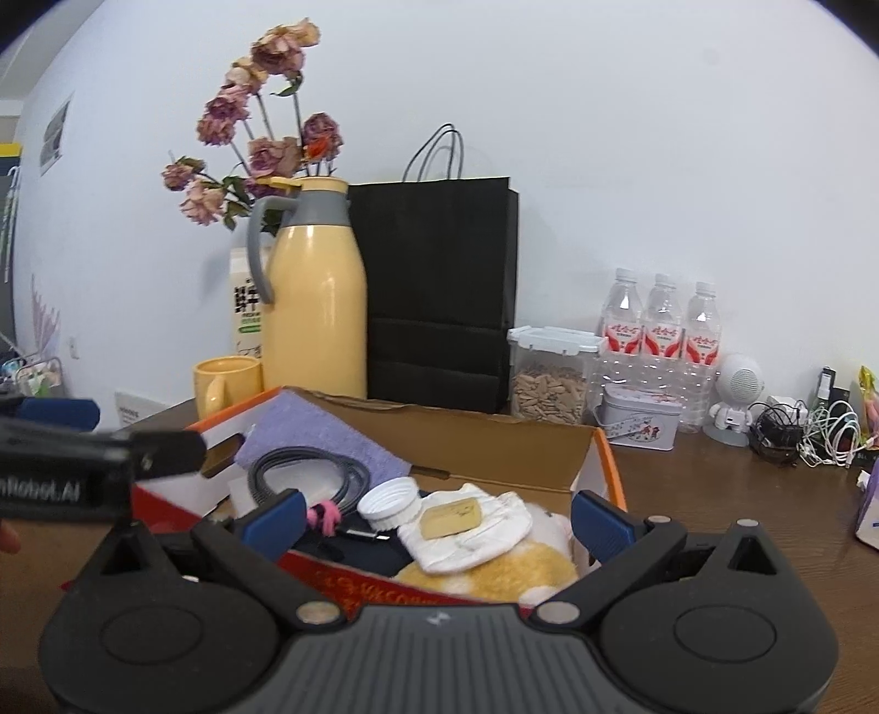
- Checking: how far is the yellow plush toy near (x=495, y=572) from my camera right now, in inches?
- That's 7.4 in.
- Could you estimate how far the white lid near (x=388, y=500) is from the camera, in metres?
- About 0.252 m.
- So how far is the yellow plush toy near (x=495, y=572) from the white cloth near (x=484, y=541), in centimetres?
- Roughly 1.8 cm.
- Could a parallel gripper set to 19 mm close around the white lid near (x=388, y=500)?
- nope
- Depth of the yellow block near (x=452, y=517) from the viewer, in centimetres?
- The yellow block near (x=452, y=517) sits about 22.0 cm away.
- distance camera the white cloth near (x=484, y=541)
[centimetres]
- Roughly 20.2 cm from the viewpoint.
